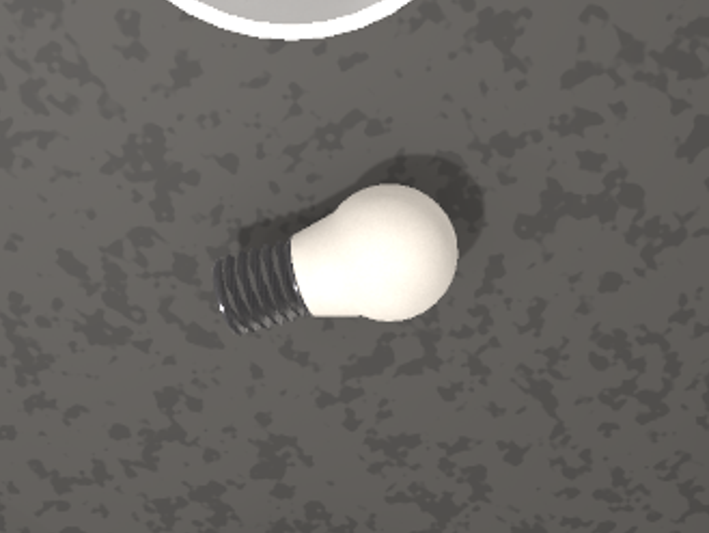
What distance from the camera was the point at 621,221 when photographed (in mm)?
375

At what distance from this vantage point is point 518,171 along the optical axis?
0.368 metres

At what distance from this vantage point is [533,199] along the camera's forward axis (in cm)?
37.3

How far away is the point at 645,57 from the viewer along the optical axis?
349 mm

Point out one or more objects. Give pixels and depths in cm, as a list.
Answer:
- bulb (345, 264): 34.5 cm
